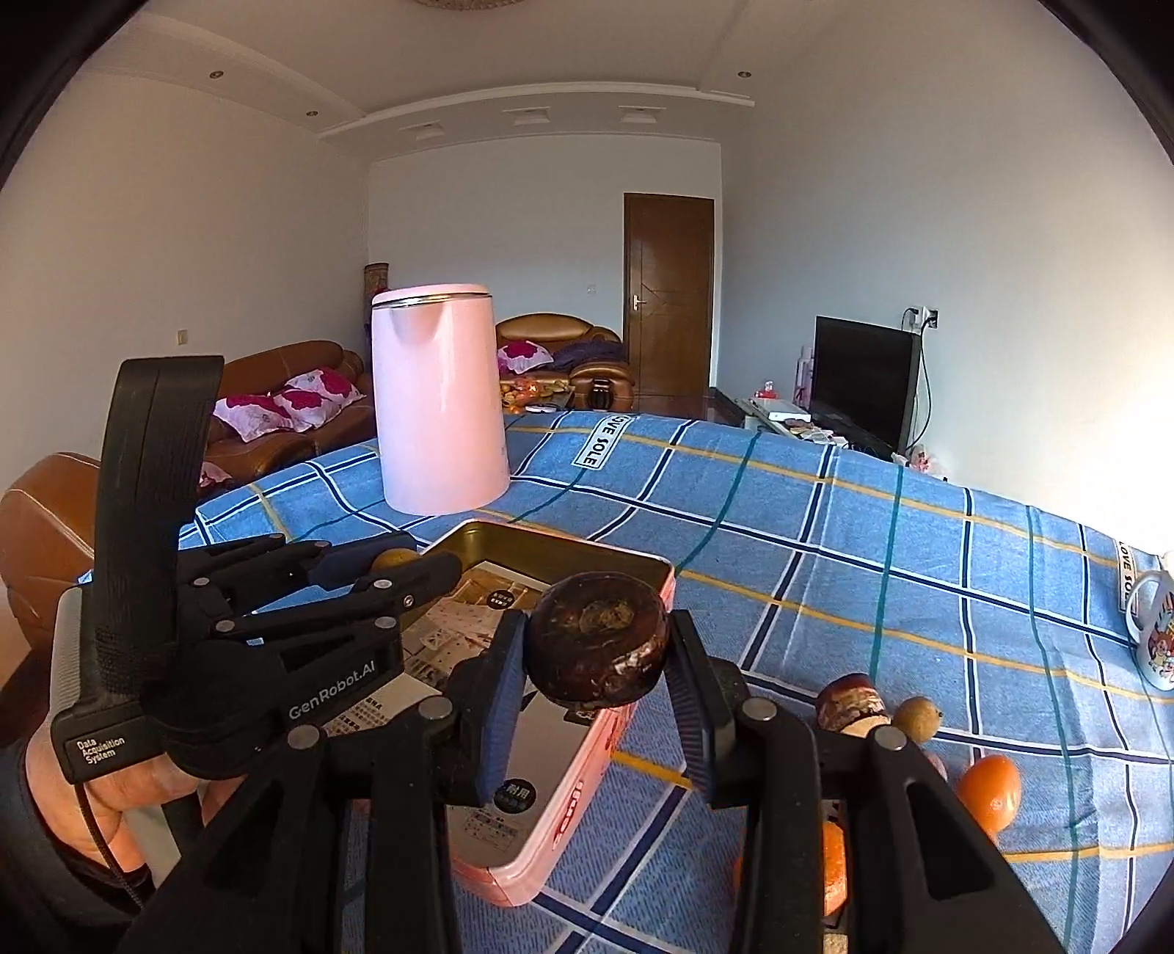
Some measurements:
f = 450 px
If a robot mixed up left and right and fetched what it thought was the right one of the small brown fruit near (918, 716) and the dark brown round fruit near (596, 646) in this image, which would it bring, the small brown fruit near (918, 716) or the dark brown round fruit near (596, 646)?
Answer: the dark brown round fruit
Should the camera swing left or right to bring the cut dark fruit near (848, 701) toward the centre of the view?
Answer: right
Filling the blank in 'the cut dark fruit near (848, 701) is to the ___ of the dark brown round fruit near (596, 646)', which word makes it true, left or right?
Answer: right
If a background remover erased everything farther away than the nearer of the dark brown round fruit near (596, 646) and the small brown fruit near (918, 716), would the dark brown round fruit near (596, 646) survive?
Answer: yes
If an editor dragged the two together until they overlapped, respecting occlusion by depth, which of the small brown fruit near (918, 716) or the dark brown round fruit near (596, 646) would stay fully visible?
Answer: the dark brown round fruit
